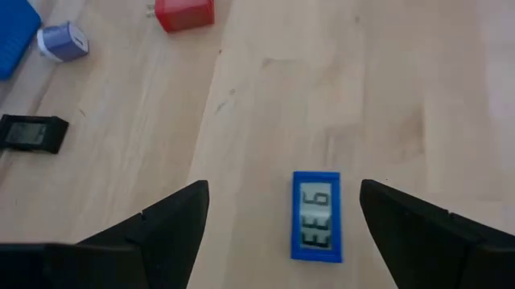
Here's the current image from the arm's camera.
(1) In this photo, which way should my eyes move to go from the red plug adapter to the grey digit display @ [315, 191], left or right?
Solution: right
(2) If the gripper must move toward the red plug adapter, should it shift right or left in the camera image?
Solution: left
